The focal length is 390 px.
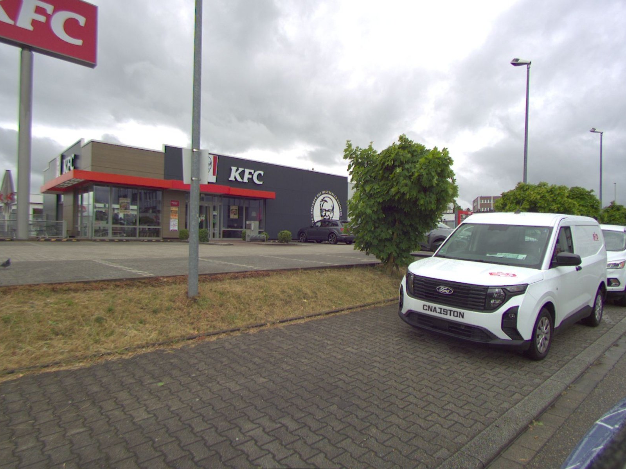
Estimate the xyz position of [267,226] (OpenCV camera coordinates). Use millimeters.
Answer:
(-3407, -549, 28904)

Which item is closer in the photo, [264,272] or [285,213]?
[264,272]

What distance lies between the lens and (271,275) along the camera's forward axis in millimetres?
7299

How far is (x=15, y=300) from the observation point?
445cm

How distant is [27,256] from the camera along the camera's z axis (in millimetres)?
9186

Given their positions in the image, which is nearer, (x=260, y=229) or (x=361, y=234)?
(x=361, y=234)

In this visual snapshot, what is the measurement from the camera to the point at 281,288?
22.4 feet

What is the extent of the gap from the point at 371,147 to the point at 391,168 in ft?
3.83

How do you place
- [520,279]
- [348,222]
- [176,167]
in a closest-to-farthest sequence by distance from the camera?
[520,279]
[348,222]
[176,167]

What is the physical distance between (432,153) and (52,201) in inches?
1161

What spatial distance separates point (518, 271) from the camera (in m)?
4.73

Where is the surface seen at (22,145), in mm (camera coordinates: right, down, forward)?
(-13728, -4026, 17717)

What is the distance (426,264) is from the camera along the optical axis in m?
5.32

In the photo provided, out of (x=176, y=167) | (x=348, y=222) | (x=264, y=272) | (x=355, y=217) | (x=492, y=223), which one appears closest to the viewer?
(x=492, y=223)

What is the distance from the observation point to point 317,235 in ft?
91.3

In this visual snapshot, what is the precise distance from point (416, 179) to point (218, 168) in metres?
20.2

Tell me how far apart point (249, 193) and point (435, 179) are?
19.8 meters

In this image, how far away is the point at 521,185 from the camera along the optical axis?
1382 cm

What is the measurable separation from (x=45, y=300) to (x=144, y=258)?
5.27 meters

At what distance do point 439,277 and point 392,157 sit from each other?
3.71 metres

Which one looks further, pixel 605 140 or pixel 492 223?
pixel 605 140

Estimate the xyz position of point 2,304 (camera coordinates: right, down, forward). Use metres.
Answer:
(-3.54, 0.77, 4.29)

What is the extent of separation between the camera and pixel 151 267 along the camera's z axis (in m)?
7.82
